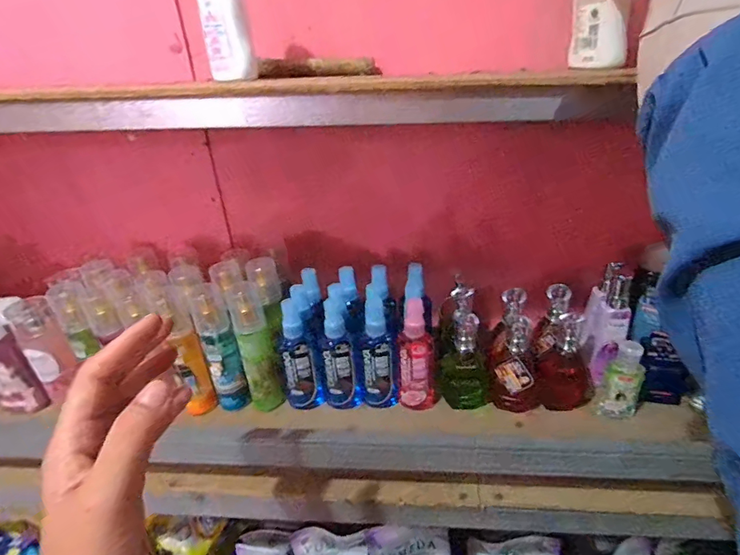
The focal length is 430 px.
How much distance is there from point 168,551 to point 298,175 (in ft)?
2.04

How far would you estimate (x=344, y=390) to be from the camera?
51.7cm

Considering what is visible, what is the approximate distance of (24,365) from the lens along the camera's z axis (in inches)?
21.27

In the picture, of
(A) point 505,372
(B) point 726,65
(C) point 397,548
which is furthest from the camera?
(C) point 397,548

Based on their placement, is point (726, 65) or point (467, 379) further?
point (467, 379)

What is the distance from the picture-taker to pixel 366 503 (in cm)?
42.3

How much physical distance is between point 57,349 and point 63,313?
0.05 m

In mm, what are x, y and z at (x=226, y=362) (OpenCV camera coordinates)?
(-166, 99, 520)

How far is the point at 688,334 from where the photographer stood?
0.28 meters

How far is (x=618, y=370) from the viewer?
0.47 metres

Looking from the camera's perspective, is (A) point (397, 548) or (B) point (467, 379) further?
(A) point (397, 548)

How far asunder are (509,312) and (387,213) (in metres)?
0.22

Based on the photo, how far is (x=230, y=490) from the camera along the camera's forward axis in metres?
0.45

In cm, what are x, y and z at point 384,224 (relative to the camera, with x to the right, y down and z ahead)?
(2.2, -7.7, 62.5)

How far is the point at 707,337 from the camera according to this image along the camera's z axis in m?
0.27

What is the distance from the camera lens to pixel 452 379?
1.678 ft

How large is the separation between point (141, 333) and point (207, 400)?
1.033 ft

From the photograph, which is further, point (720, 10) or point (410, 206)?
point (410, 206)

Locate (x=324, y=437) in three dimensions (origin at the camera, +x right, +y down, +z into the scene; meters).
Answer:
(-0.041, 0.146, 0.399)

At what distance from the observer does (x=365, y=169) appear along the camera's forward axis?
60.0 centimetres

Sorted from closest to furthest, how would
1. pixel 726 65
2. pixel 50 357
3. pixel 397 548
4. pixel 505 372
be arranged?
pixel 726 65, pixel 505 372, pixel 50 357, pixel 397 548

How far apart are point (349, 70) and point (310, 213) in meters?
0.20

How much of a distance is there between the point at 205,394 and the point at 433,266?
344 mm
